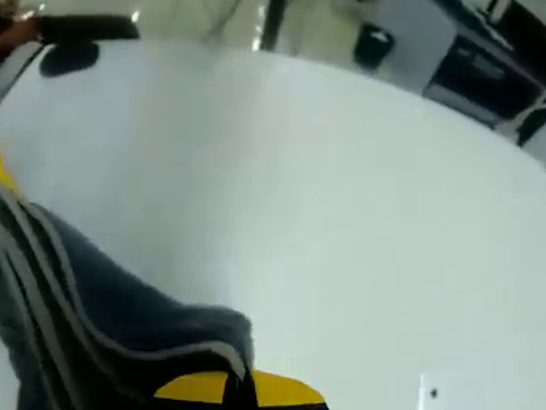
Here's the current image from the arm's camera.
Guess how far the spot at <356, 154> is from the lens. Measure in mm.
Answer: 374 mm
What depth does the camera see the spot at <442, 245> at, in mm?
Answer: 337 mm
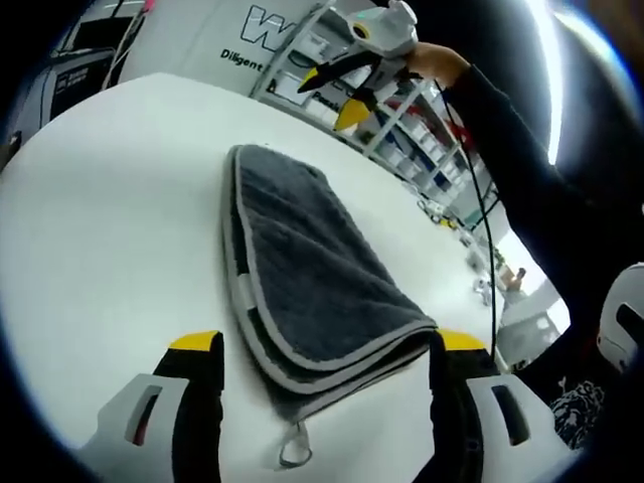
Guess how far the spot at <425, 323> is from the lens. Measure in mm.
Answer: 158 mm
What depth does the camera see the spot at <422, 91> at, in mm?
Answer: 2020 mm
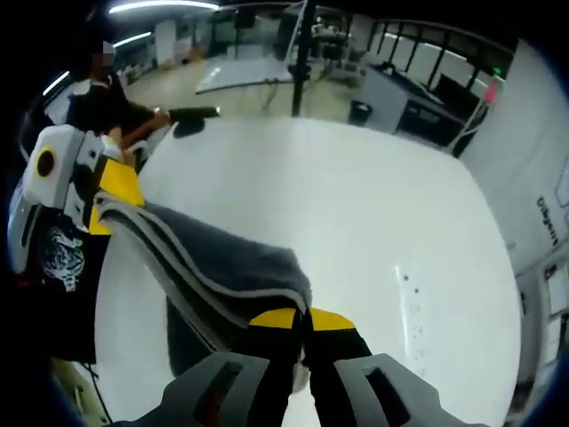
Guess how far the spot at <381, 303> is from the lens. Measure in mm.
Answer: 262 mm
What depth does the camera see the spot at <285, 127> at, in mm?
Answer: 483 mm
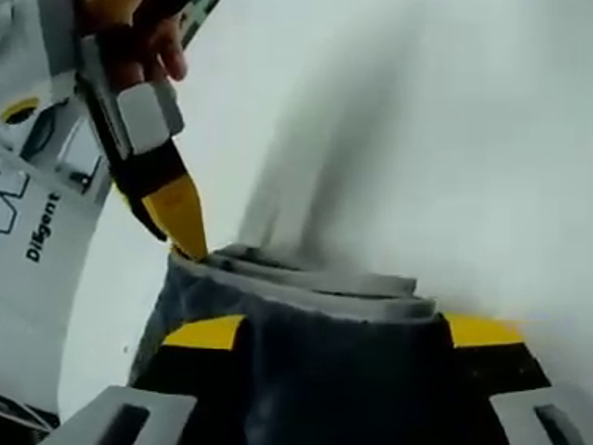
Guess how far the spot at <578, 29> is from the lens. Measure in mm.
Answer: 121 mm
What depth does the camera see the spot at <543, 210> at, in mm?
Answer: 122 mm
